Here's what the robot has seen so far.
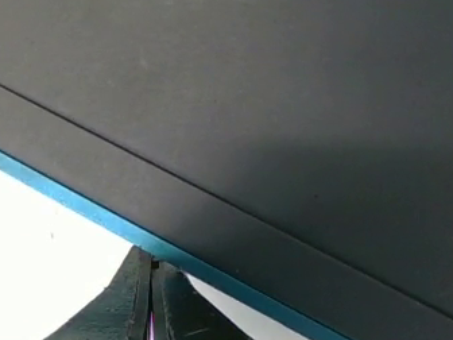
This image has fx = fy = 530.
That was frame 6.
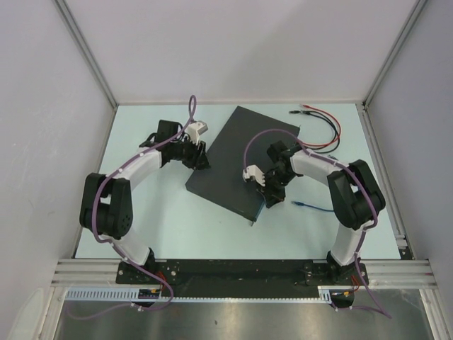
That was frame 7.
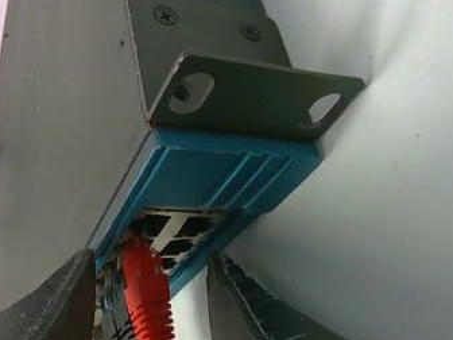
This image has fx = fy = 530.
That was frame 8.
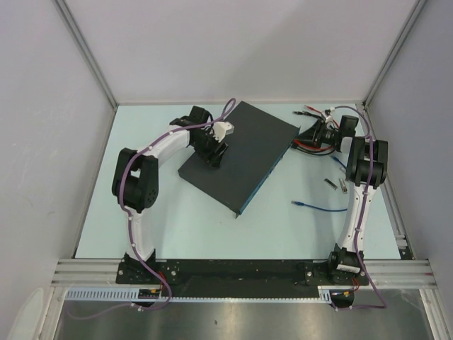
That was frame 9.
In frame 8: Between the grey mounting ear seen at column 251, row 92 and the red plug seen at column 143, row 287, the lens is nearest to the grey mounting ear.
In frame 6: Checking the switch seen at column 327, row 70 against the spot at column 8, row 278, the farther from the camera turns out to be the spot at column 8, row 278.
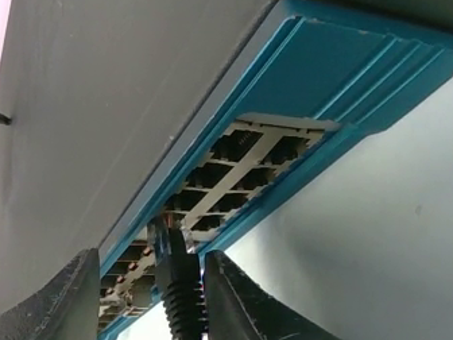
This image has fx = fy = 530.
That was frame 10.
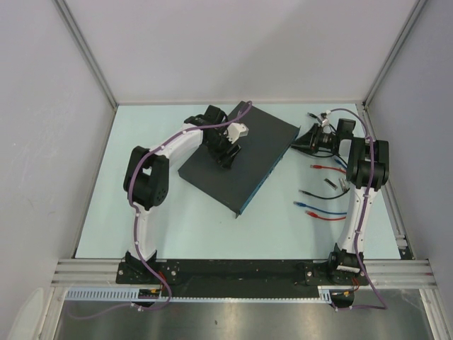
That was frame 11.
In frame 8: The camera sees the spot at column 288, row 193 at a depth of 137 millimeters.
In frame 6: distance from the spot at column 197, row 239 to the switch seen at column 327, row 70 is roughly 45 millimeters
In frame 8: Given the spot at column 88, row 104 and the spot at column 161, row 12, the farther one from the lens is the spot at column 88, row 104.
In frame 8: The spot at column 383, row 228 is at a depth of 109 millimeters.
